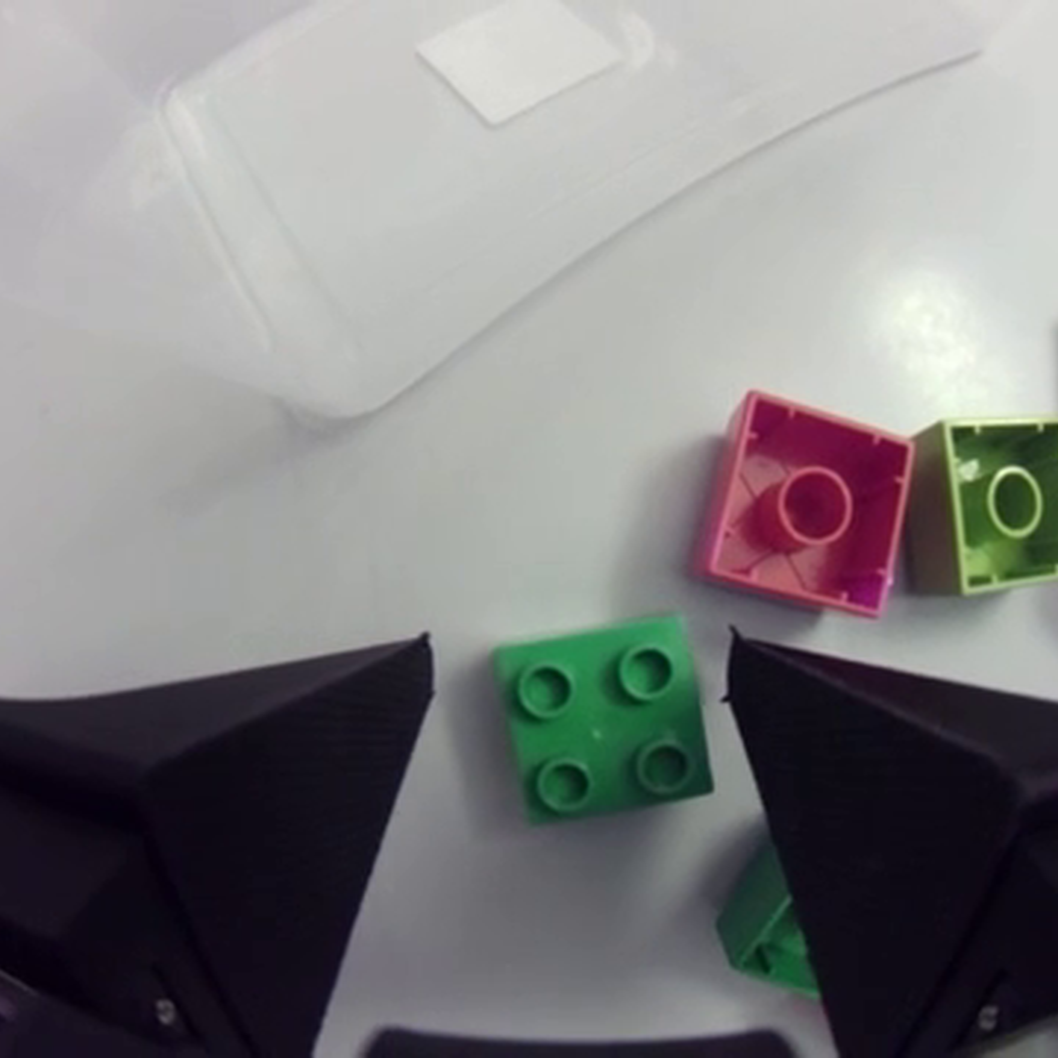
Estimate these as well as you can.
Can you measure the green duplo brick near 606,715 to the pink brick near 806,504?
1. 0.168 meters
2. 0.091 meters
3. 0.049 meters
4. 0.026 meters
3.
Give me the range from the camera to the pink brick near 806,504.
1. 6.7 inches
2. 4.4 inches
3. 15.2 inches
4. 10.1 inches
2.
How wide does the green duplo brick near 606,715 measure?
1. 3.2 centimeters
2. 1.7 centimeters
1.
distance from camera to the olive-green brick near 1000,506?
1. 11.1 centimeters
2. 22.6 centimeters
1.
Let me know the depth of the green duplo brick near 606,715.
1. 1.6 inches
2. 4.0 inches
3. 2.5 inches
2.
